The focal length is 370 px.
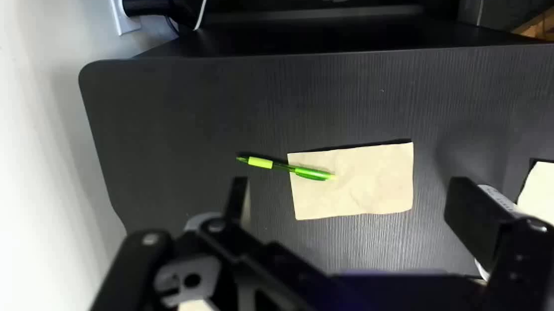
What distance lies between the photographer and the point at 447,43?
0.444m

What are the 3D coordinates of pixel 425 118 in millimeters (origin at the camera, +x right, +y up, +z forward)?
(189, 48, 463)

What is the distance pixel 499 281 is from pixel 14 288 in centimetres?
65.9

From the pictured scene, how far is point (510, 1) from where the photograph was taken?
45.88 inches

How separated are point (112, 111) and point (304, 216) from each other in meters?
0.300

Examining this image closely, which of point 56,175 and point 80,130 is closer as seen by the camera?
point 56,175

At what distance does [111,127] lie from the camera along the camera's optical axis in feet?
1.599

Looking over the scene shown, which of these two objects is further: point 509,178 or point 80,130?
point 80,130

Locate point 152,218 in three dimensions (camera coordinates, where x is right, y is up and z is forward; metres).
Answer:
(-0.186, -0.094, 0.549)

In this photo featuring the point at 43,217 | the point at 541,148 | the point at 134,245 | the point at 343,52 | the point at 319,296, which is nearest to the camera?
the point at 319,296

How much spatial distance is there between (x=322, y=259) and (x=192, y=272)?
1.573 ft

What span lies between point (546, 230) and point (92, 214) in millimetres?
685

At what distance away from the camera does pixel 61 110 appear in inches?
22.65

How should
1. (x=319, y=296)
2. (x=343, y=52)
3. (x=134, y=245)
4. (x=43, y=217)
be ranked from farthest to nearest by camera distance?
1. (x=43, y=217)
2. (x=343, y=52)
3. (x=134, y=245)
4. (x=319, y=296)

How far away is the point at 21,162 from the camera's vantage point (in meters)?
0.539

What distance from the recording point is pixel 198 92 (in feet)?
1.523

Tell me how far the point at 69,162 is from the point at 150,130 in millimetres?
210

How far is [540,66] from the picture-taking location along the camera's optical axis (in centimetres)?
43.1

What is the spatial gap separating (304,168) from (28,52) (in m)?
0.417

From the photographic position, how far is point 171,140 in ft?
1.616

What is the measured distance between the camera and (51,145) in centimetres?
56.6

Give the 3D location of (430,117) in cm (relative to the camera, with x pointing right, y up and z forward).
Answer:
(19.5, 4.8, 46.3)

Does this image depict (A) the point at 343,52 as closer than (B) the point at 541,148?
Yes
